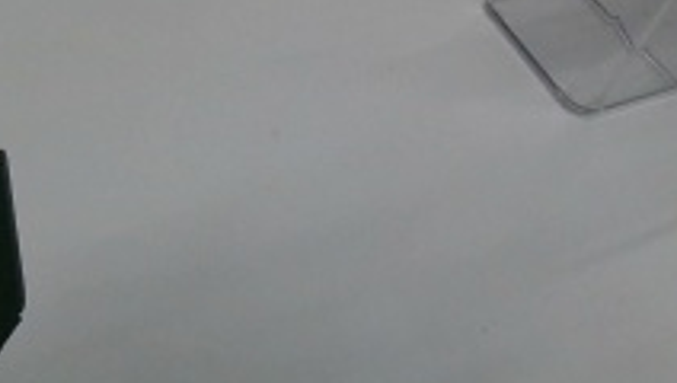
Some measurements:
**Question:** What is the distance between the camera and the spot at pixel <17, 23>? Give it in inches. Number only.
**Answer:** 8.4

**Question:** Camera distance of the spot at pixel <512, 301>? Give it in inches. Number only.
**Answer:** 7.2

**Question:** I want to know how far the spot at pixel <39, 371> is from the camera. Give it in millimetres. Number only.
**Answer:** 155

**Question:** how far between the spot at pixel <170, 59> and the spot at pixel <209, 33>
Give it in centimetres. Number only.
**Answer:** 1.7

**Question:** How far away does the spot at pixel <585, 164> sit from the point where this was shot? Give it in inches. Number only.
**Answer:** 8.4

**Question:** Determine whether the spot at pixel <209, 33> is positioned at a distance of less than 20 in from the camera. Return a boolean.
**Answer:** true

